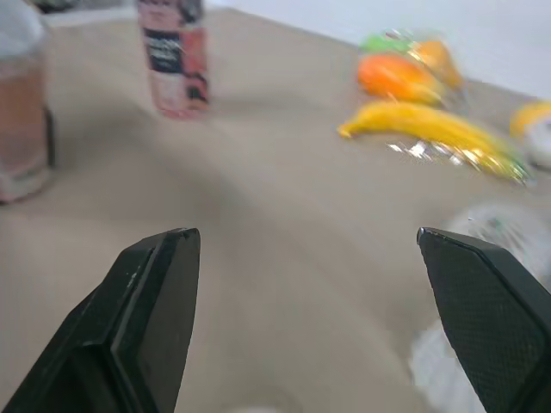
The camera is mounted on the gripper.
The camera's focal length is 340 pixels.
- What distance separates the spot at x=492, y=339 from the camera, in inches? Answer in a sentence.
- The range from the camera to the spot at x=492, y=339 is 2.7 in.
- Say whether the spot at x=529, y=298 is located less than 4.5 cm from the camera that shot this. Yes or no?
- no
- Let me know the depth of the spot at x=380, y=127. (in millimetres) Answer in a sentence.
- Measured from the camera, the spot at x=380, y=127 is 386 mm away.
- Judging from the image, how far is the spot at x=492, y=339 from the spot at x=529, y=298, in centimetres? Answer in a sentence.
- The direct distance between the spot at x=492, y=339 and the spot at x=529, y=298 works out to 1.2 cm.
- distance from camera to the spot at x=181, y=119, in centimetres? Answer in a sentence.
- The z-distance from the camera to the spot at x=181, y=119 is 38.3 cm.
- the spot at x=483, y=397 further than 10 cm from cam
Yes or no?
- no
